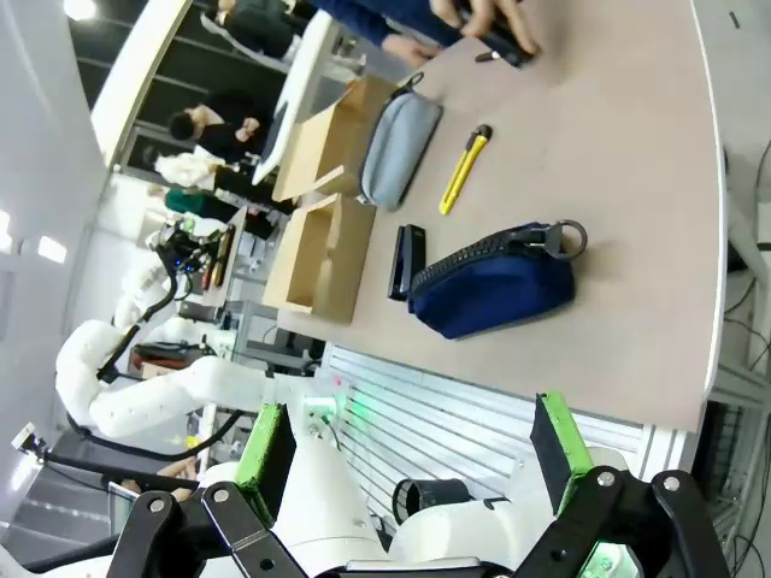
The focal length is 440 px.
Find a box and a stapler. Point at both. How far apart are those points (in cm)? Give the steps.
Box: at (325, 277), depth ≈ 81.6 cm
Stapler: at (411, 237), depth ≈ 66.9 cm
Difference in the image plane ≈ 16.1 cm
Depth difference = 81.6 − 66.9 = 14.7 cm
Total distance = √(difference in the image plane² + depth difference²) = √(16.1² + 14.7²) = 21.8 cm
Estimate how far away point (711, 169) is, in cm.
29.9
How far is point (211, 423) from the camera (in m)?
2.316
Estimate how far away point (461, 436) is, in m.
0.706
